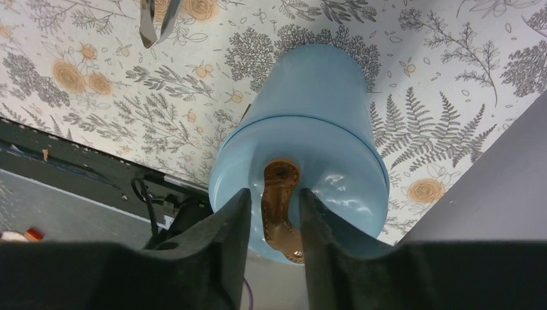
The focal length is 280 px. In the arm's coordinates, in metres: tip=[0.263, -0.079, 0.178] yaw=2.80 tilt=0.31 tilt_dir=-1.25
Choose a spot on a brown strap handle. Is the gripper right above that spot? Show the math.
Brown strap handle: at (278, 207)
Where the gripper would land: (274, 192)
Offset right in the image ≈ 0.004 m
Offset up in the image ≈ 0.000 m
Image right, in the arm's axes = (cos(yaw), sin(yaw)) = (cos(2.80), sin(2.80)) = (-0.942, 0.335)
Image up, in the arm's axes = (-sin(yaw), cos(yaw)) = (-0.335, -0.942)
Move = offset right · image right + offset up · image up = 0.004 · (-0.942, 0.335) + 0.000 · (-0.335, -0.942) = (-0.004, 0.001) m
New position = tip + move = (0.263, -0.079) + (-0.004, 0.001) = (0.259, -0.078) m
Distance to move = √((-0.004)² + 0.001²) = 0.004 m
Lined up (within 0.02 m)? 0.004 < 0.02, so yes
